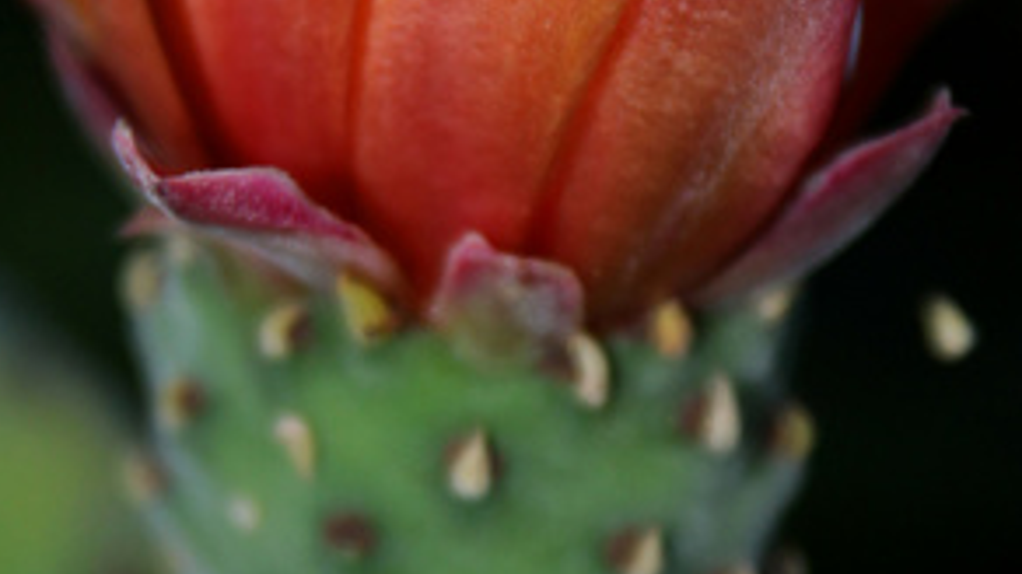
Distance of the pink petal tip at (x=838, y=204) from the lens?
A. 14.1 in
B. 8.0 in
B
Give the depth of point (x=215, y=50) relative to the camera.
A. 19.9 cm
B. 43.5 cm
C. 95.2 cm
A
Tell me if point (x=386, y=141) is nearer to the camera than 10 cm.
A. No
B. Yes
A
